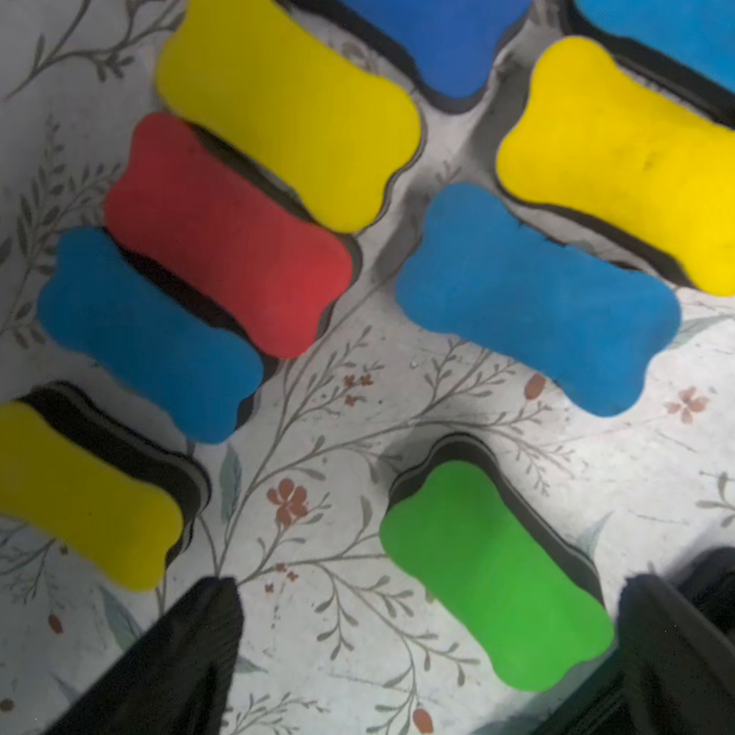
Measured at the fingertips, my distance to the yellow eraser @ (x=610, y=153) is ten centimetres.
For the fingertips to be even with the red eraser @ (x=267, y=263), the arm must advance seven centimetres.
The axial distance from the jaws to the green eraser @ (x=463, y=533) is four centimetres.
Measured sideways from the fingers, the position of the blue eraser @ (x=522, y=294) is three centimetres to the right.
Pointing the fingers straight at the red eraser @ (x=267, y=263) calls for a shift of four centimetres to the left and four centimetres up.
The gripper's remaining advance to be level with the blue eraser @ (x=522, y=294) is six centimetres.
